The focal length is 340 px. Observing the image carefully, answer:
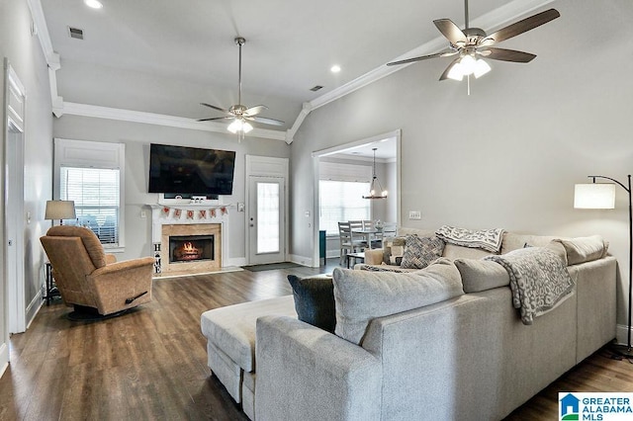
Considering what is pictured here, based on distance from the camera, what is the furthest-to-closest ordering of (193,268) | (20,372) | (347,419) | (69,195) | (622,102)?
(193,268) > (69,195) > (622,102) > (20,372) > (347,419)

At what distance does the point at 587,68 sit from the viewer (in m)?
3.41

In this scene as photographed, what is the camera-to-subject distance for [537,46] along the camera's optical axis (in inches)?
148

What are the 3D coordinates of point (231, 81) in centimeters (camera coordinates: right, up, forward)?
(-149, 228, 609)

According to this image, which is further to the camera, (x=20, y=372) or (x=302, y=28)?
(x=302, y=28)

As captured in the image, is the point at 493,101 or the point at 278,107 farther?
the point at 278,107

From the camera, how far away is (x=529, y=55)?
9.42 ft

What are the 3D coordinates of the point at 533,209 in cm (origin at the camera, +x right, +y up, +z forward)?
(242, 2, 384)

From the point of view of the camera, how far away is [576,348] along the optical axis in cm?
260

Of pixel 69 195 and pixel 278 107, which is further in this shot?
pixel 278 107

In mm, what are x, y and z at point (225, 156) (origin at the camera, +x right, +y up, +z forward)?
(-1911, 1126, 7203)

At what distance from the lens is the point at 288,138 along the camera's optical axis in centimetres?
800

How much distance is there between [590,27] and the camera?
338 centimetres

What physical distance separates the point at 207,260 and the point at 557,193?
6.09 m

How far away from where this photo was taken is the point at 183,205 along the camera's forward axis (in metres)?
6.82

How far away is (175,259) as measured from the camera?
684 cm

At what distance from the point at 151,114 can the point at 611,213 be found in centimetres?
700

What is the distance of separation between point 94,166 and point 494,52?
6.25m

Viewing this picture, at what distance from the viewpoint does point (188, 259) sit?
6977mm

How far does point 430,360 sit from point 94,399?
2.20 meters

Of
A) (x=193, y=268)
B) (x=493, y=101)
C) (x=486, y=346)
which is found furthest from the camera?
(x=193, y=268)

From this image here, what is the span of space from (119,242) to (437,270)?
240 inches

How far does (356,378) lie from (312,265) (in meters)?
6.15
